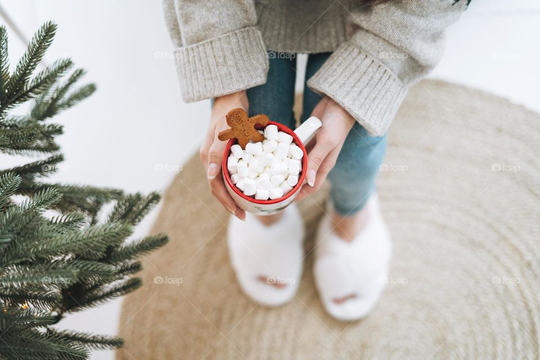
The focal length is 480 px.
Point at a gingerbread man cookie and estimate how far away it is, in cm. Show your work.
Pixel: (243, 127)
Opposite edges: (217, 134), (268, 122)
Apparent size = sqrt((268 - 217)**2 + (134 - 122)**2) = 52 px
Physical size ~ 5.6 cm
Depth = focal length * physical size / apparent size = 480 * 5.6 / 52 = 51.7 cm
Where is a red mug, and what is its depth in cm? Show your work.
Pixel: (288, 197)
Opposite edges: (241, 207), (317, 118)
Apparent size = sqrt((317 - 241)**2 + (207 - 118)**2) = 117 px
Physical size ~ 12.9 cm
Depth = focal length * physical size / apparent size = 480 * 12.9 / 117 = 52.9 cm
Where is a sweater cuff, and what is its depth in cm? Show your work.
Pixel: (360, 87)
Opposite edges: (327, 60), (394, 115)
Apparent size = sqrt((394 - 327)**2 + (115 - 60)**2) = 87 px
Physical size ~ 10.9 cm
Depth = focal length * physical size / apparent size = 480 * 10.9 / 87 = 60.1 cm
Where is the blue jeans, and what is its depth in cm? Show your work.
Pixel: (355, 144)
Opposite edges: (269, 59), (370, 194)
Apparent size = sqrt((370 - 269)**2 + (194 - 59)**2) = 169 px
Physical size ~ 24.4 cm
Depth = focal length * physical size / apparent size = 480 * 24.4 / 169 = 69.3 cm
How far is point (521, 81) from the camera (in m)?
1.00
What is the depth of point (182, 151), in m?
1.01
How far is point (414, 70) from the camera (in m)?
0.62
